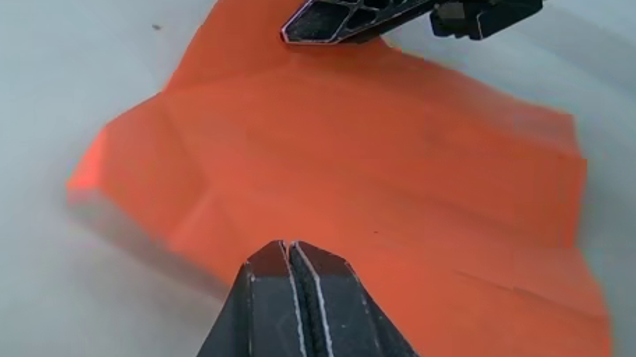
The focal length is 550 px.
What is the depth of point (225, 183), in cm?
13.9
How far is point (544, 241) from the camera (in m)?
0.171
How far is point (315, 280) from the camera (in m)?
0.075
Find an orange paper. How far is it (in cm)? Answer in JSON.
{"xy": [483, 299], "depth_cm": 14.6}
